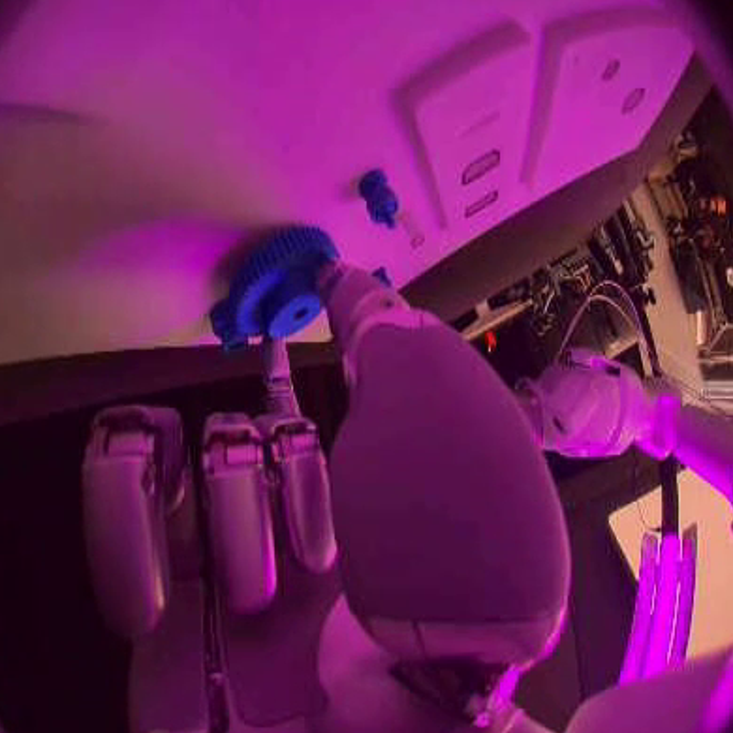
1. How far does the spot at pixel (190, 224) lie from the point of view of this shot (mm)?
77 millimeters
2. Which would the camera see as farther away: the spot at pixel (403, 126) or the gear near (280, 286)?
the gear near (280, 286)
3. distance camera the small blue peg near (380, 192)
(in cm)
10.6 centimeters
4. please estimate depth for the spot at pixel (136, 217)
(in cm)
5.9 centimeters
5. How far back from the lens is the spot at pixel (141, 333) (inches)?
4.2 inches
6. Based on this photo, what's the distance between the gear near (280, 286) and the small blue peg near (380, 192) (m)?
0.059 meters
